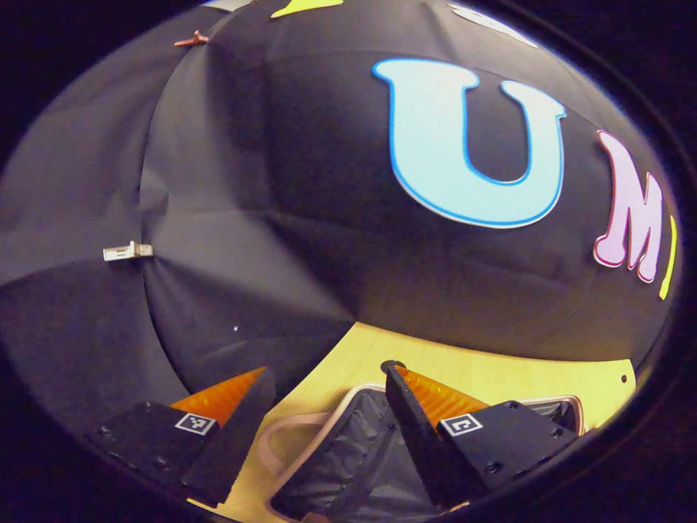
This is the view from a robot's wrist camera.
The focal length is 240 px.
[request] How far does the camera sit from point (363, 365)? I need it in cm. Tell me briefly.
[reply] Roughly 43.6 cm from the viewpoint.
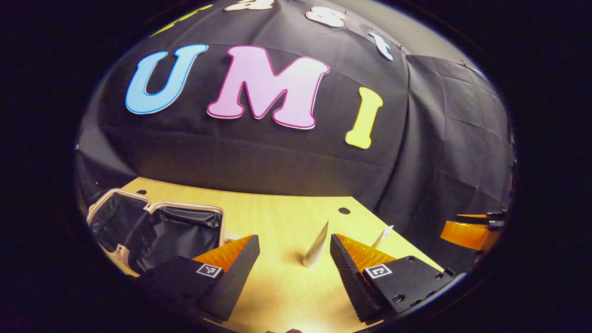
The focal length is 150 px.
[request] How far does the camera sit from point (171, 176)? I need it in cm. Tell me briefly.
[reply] Roughly 46.5 cm from the viewpoint.
